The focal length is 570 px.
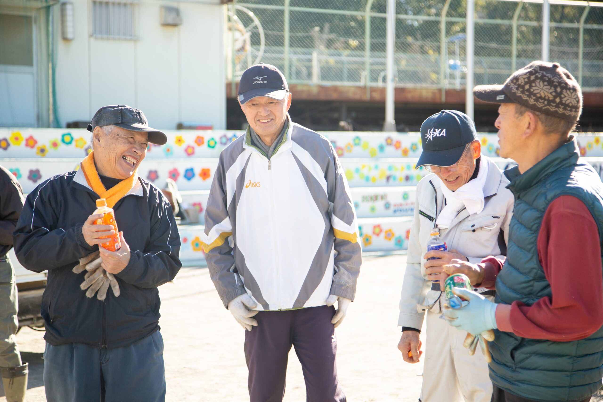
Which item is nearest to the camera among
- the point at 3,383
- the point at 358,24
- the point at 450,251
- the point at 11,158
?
the point at 450,251

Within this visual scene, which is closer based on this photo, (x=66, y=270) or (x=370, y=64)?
(x=66, y=270)

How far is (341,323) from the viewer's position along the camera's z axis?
6.11 metres

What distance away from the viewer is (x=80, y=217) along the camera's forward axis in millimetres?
2660

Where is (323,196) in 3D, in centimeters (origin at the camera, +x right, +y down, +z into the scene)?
(11, -2, 291)

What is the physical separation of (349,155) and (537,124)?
10481 millimetres

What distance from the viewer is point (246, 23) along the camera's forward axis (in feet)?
48.3

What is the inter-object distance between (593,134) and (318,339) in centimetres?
1455

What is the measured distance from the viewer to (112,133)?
2.73 meters

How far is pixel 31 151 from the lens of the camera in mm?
10086

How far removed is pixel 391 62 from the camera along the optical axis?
13.6 metres

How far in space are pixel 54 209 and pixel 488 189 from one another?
6.69 feet

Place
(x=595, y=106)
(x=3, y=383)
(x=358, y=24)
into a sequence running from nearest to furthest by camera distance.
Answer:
(x=3, y=383), (x=358, y=24), (x=595, y=106)

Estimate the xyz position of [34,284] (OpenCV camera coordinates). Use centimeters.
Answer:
(-240, 75, 509)

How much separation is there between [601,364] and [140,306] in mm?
1960

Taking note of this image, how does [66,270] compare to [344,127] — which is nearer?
[66,270]

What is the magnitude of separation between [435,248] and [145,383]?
1493 mm

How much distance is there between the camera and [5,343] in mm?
3641

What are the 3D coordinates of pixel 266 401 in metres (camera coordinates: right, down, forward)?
(-0.18, 1.01, 2.86)

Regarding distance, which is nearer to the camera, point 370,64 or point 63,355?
point 63,355

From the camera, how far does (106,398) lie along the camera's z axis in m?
2.61

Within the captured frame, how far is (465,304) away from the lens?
6.30ft

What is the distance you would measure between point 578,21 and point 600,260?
757 inches
